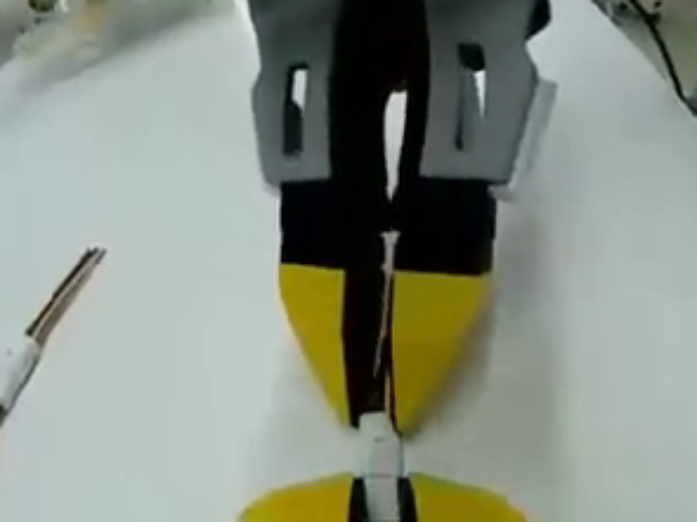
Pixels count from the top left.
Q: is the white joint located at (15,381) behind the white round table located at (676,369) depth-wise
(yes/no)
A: Yes
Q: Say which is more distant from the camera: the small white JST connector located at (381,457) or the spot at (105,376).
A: The spot at (105,376)
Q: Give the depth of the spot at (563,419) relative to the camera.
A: Approx. 12.8 cm
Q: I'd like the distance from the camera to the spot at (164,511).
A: Approx. 12.9 cm
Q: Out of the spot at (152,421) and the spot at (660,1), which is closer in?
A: The spot at (152,421)
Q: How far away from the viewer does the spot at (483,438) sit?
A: Approx. 13.0 cm
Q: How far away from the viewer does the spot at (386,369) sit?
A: Approx. 14.2 cm
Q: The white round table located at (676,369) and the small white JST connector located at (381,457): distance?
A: Approx. 9.4 cm
